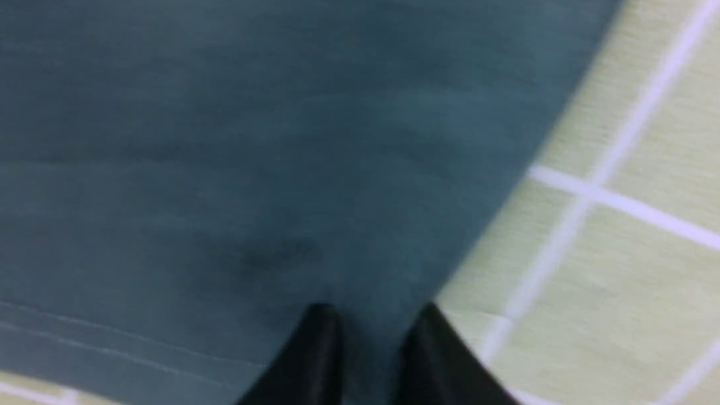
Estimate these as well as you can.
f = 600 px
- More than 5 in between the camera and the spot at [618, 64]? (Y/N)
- N.
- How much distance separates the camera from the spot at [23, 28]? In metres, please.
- 0.086 m.
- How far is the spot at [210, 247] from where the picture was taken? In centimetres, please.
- 10.7 cm.
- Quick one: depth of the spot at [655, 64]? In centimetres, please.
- 8.6 cm.
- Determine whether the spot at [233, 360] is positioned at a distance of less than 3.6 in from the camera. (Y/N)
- N.
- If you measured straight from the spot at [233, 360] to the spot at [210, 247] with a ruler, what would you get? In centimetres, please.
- 2.8 cm.
